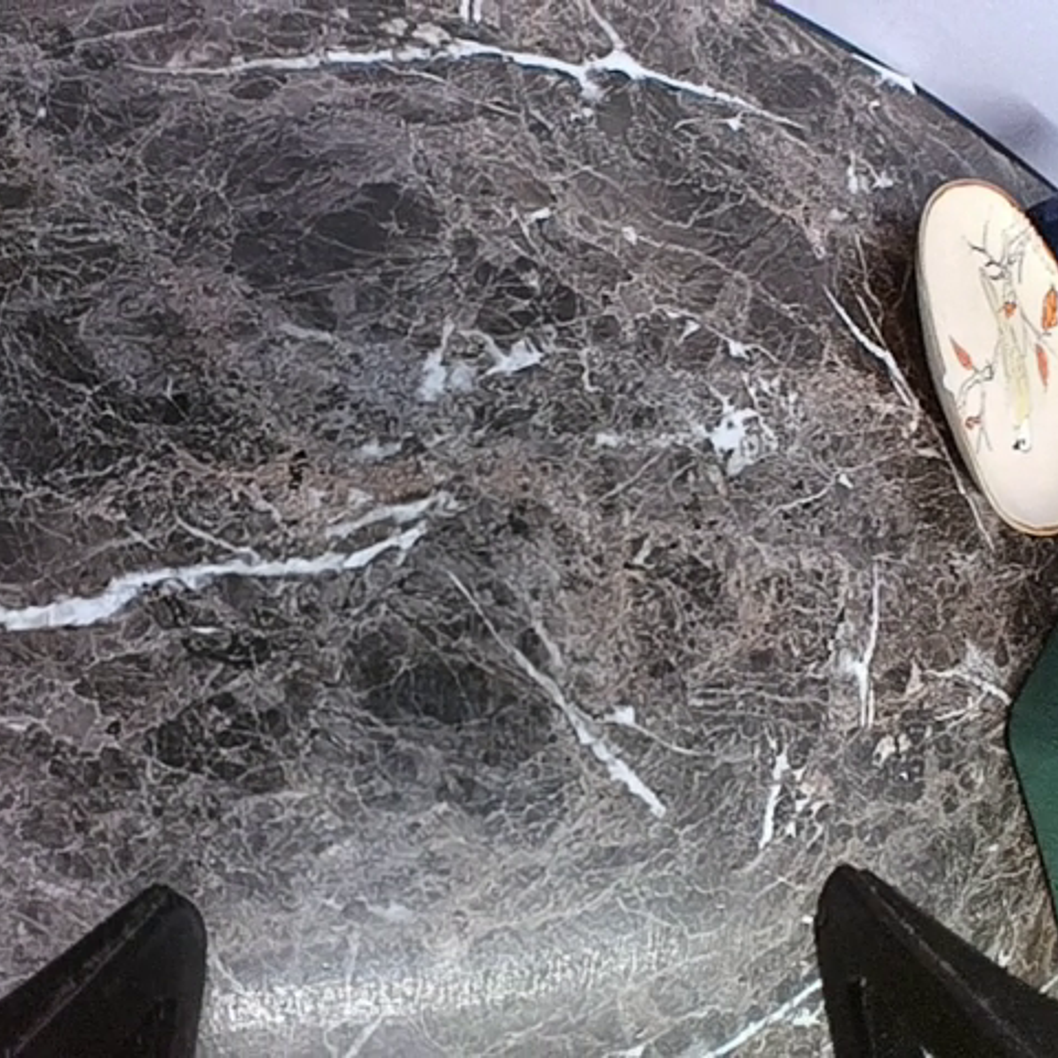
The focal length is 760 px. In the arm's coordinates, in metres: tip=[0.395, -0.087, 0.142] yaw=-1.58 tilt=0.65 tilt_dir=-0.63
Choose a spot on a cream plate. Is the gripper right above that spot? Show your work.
Cream plate: pixel (1006, 331)
Where the gripper would land: (330, 760)
Offset right in the image ~ 0.357 m
Offset up in the image ~ 0.186 m
Image right, in the arm's axes = (cos(yaw), sin(yaw)) = (cos(-1.58), sin(-1.58)) = (-0.009, -1.000)
Image up, in the arm's axes = (-sin(yaw), cos(yaw)) = (1.000, -0.009)
Move = offset right * image right + offset up * image up = 0.357 * (-0.009, -1.000) + 0.186 * (1.000, -0.009) = (0.183, -0.359) m
New position = tip + move = (0.395, -0.087) + (0.183, -0.359) = (0.578, -0.446) m
Distance to move = sqrt(0.183**2 + (-0.359)**2) = 0.403 m
Lined up (within 0.02 m)? 0.403 >= 0.02, so no
